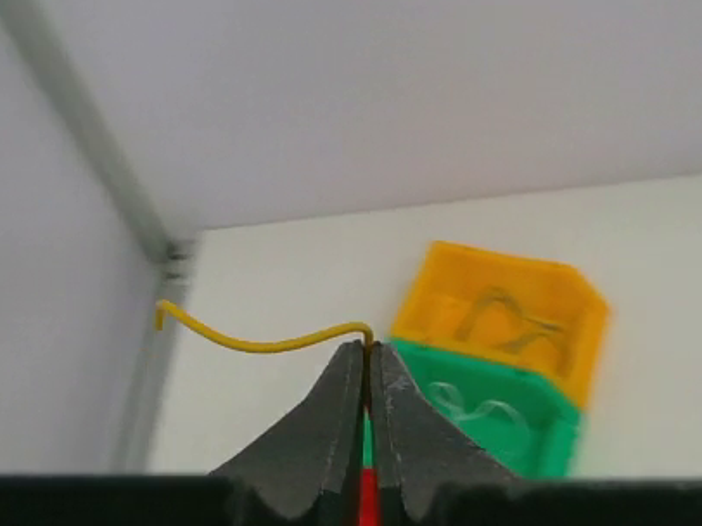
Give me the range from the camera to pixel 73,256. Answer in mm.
Roughly 694 mm from the viewpoint.

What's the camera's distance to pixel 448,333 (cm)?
Depth: 69.0 cm.

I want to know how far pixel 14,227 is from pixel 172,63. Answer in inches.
Just about 8.5 in.

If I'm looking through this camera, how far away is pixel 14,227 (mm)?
The camera is 607 mm from pixel 14,227.

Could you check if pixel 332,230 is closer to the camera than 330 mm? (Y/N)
N

